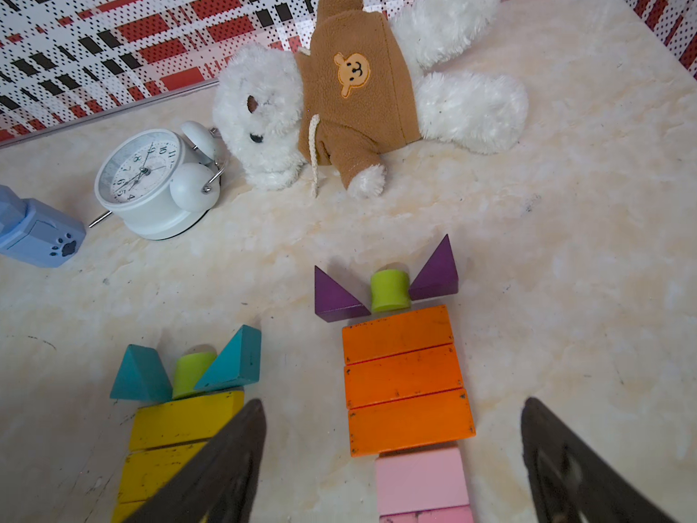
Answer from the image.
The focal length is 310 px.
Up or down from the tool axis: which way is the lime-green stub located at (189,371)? down
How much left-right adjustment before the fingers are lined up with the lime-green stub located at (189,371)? left by 17.3 centimetres
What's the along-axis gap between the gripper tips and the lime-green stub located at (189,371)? 12.8 centimetres
